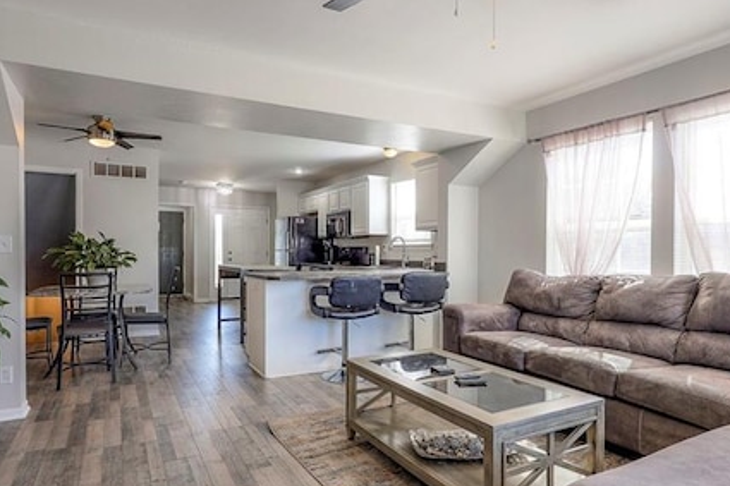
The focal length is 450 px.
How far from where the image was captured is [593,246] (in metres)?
4.05

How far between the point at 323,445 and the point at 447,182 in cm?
329

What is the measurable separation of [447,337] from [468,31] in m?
2.38

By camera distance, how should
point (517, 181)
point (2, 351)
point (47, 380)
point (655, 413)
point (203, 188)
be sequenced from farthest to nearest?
point (203, 188), point (517, 181), point (47, 380), point (2, 351), point (655, 413)

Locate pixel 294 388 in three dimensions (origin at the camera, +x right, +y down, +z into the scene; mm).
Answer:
(-597, 1222, 3728)

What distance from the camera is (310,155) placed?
663 centimetres

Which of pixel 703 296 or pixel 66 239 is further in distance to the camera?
pixel 66 239

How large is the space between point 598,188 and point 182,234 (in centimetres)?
833

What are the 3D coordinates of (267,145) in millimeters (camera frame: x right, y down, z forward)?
(-1291, -1270, 5889)

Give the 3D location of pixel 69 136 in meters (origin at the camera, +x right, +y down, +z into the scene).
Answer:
(-3.50, -1.26, 5.22)

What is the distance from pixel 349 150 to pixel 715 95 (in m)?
4.08

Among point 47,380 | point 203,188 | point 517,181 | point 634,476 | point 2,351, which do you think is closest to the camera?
point 634,476

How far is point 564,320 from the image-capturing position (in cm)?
371

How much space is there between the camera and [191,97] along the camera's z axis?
3219mm

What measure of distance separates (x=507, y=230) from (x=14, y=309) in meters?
4.43

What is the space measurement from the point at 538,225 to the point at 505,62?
67.2 inches

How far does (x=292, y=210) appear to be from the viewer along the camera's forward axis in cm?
926

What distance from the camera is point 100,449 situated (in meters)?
2.53

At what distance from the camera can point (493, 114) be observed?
4.63m

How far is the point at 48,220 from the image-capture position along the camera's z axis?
5560 millimetres

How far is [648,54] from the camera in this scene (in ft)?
11.5

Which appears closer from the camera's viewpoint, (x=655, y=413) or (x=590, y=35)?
(x=655, y=413)

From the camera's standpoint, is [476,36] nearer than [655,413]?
No
